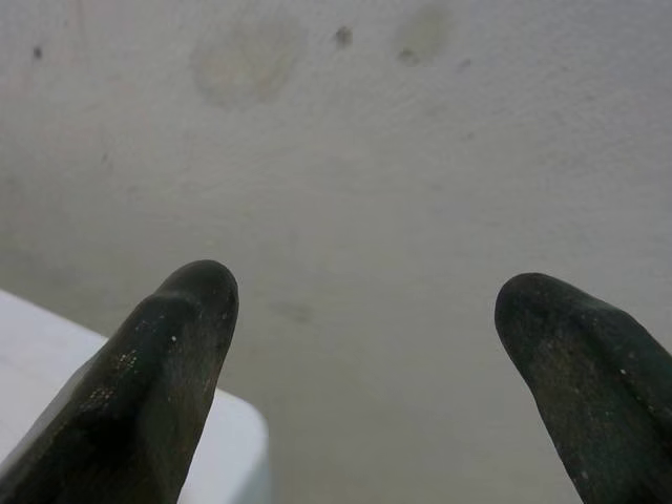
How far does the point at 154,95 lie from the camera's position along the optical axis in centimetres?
27.7

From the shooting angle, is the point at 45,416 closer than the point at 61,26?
Yes

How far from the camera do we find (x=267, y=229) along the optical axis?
28.7cm

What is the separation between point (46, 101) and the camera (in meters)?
0.315

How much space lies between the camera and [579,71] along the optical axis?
0.616 ft

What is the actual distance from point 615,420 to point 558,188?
0.559ft

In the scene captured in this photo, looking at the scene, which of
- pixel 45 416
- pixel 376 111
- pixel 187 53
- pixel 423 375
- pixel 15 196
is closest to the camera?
pixel 45 416

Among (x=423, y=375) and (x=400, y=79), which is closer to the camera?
(x=400, y=79)

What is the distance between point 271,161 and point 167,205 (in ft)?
0.328

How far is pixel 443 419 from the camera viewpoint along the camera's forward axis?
296mm

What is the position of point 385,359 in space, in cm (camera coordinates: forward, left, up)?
(29.4, -3.0, -7.8)

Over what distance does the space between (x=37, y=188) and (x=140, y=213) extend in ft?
0.379

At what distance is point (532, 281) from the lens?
0.092m

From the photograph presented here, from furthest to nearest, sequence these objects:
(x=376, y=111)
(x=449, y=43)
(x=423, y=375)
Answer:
1. (x=423, y=375)
2. (x=376, y=111)
3. (x=449, y=43)

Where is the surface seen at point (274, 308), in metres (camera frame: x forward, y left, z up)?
(0.314, 0.051, -0.044)

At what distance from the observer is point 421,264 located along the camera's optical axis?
25.5 centimetres

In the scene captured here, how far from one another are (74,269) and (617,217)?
0.427 meters

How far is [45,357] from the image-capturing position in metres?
0.215

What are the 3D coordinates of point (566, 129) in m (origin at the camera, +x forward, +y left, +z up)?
(0.198, -0.105, 0.056)

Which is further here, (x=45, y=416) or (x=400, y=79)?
(x=400, y=79)

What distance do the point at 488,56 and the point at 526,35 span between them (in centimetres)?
1.8

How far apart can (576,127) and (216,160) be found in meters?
0.210

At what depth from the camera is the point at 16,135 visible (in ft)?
1.125
